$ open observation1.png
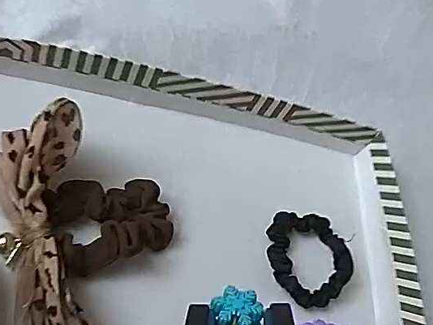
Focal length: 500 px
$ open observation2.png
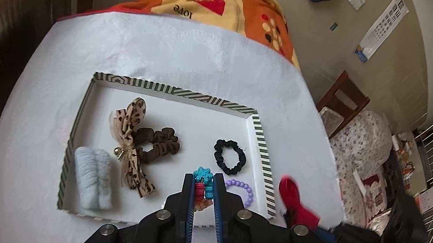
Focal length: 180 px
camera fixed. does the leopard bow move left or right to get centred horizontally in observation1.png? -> Right
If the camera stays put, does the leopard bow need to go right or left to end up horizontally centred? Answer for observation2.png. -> Right
